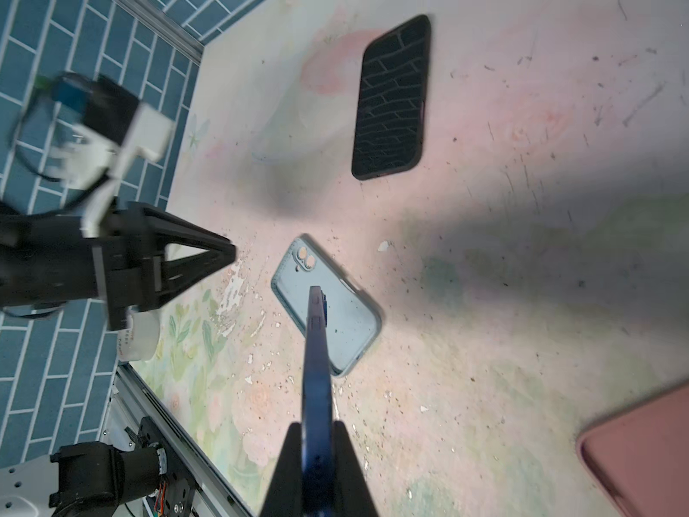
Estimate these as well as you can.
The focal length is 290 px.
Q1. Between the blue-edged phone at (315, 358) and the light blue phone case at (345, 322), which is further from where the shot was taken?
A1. I'd go with the light blue phone case.

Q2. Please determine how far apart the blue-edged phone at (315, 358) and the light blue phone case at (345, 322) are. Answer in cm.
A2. ~21.9 cm

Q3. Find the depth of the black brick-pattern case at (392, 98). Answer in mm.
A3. About 296 mm from the camera.

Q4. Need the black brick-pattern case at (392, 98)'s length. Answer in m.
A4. My estimate is 0.152 m.

